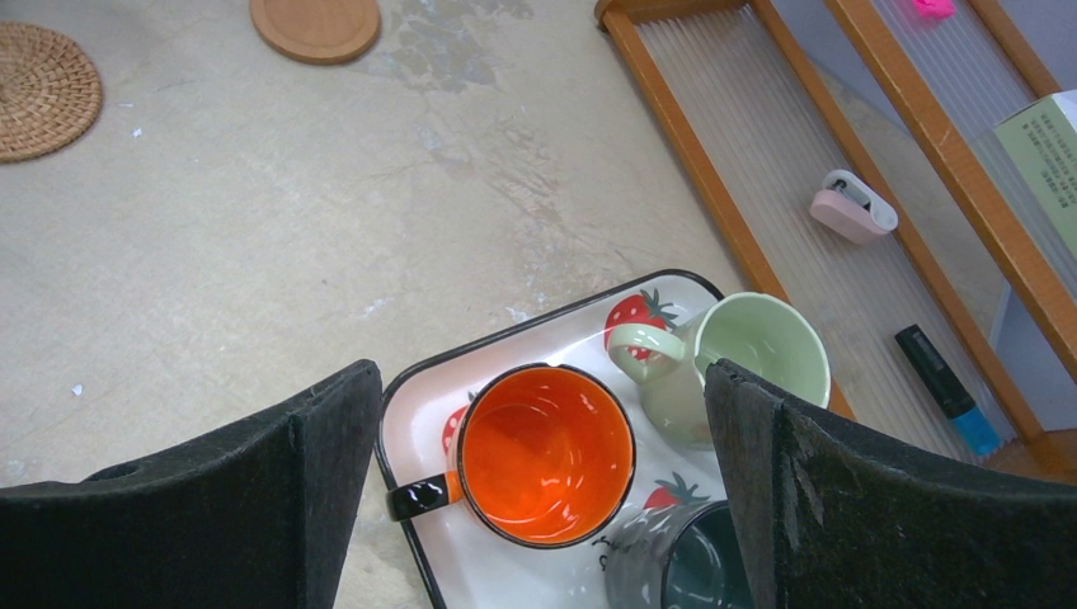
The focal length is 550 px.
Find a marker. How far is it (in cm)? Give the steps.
Pixel: (936, 374)
Edge pixels: (903, 330), (990, 451)
Apparent size = √((990 − 903)² + (451 − 330)²) = 149 px
Physical size ≈ 10.6 cm
Depth = focal length × physical size / apparent size = 550 × 10.6 / 149 = 39.1 cm
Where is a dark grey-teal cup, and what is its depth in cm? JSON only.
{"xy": [682, 532], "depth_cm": 27.4}
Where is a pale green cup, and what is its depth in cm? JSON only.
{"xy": [753, 330], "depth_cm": 33.9}
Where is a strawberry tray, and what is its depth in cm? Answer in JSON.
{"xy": [480, 571], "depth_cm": 31.7}
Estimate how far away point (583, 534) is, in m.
0.254
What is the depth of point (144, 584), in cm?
6.4
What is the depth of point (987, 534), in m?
0.055
